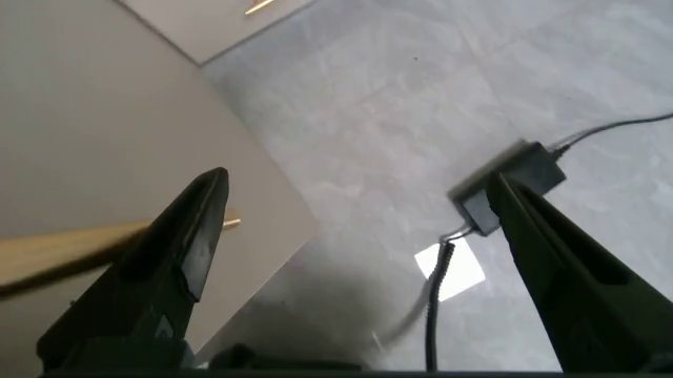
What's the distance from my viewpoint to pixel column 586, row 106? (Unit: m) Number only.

0.657

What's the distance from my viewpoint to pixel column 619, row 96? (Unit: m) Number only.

0.653

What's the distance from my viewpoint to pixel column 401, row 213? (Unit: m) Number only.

0.703

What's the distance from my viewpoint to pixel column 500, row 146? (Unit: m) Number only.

0.671

